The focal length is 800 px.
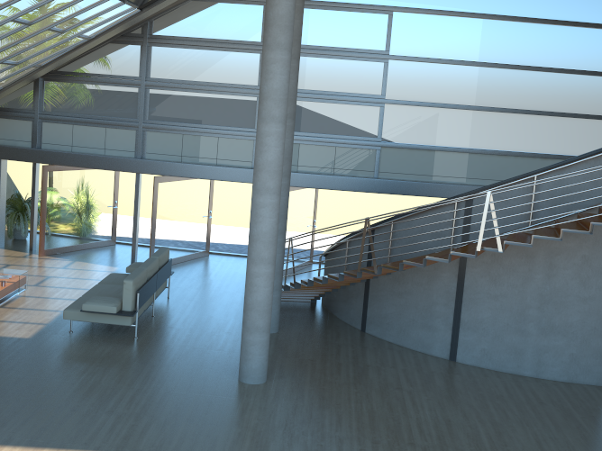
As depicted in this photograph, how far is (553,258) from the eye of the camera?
11653 mm

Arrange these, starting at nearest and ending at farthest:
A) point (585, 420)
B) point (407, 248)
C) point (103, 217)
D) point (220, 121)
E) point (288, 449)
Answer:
point (288, 449) < point (585, 420) < point (407, 248) < point (220, 121) < point (103, 217)

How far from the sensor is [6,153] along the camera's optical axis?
17057 millimetres

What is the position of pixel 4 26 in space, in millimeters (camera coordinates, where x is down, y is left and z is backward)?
(-3008, 4489, -11790)

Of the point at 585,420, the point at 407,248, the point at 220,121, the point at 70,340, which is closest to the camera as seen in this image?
the point at 585,420

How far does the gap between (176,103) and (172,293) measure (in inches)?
164

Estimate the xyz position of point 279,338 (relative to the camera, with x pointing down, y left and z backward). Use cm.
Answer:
(178, 34, -1278)

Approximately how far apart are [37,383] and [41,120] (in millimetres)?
8537

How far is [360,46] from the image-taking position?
16.2m

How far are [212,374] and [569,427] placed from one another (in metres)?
4.61

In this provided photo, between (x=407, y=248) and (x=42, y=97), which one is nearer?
(x=407, y=248)

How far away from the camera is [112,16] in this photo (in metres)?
14.3

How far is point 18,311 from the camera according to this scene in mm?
12974

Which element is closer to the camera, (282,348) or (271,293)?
(271,293)

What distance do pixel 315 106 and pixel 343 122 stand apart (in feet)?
2.18

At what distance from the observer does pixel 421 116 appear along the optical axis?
1646 cm

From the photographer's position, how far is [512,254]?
11811 millimetres

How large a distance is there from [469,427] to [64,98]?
1123 centimetres

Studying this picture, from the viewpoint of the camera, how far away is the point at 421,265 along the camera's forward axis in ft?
36.8

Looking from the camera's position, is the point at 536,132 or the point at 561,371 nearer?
the point at 561,371

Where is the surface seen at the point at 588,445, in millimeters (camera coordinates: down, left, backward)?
(2587, -3380, -9710)

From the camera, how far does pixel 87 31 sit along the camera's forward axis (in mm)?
14487

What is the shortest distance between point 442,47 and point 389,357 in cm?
706
